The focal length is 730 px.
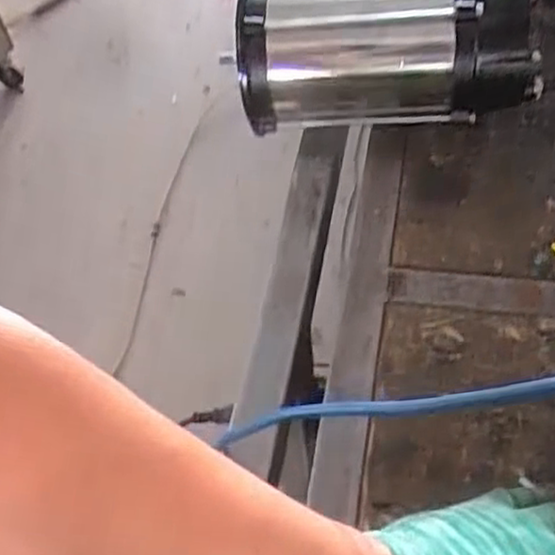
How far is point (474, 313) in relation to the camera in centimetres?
57.4

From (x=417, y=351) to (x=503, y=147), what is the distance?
0.787 feet

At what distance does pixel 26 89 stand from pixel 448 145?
1802mm

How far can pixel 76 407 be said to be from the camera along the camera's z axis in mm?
293

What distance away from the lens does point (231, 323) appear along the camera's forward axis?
2.026 meters

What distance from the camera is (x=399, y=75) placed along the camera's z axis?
681 millimetres

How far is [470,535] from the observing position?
1.239 feet

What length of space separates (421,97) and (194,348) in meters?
1.495

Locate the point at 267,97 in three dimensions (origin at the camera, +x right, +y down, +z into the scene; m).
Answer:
(-0.010, -0.170, 0.701)

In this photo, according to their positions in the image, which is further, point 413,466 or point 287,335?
point 287,335

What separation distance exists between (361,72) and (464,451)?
0.360 metres

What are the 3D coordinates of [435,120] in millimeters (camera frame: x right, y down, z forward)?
(148, -146, 684)

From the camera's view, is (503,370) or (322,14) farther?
(322,14)

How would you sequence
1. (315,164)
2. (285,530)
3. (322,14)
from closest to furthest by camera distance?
(285,530) → (322,14) → (315,164)

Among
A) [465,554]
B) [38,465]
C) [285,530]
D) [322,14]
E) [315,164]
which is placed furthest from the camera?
[315,164]

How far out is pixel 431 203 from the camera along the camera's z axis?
2.145 feet

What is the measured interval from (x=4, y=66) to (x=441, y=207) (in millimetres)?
1915

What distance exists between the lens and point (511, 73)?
2.119 ft

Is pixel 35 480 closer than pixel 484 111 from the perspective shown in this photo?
Yes

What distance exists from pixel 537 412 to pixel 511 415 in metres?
0.018

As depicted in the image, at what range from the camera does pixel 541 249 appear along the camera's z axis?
60.6 cm

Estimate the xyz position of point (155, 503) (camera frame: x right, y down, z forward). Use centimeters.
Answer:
(-5.0, 9.3, 30.1)

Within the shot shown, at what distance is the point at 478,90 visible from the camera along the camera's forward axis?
0.668m
